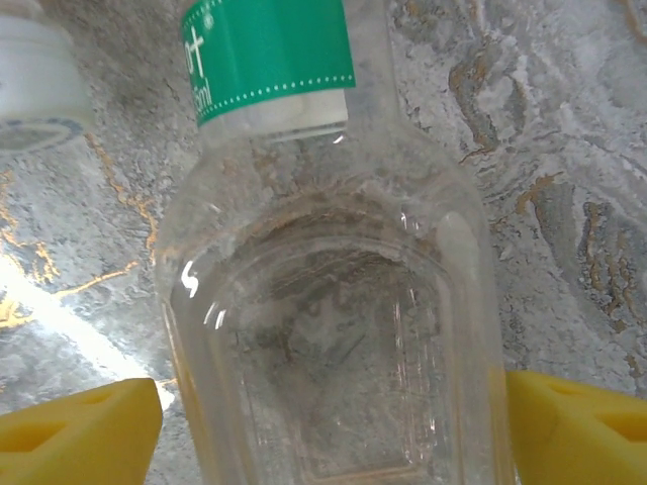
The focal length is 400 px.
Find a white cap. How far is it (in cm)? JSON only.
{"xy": [30, 71], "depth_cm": 6.9}
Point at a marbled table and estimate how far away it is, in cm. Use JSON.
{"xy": [565, 152], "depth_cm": 11.1}
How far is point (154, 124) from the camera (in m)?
0.11
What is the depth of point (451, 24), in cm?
10.6
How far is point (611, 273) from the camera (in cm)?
11.6
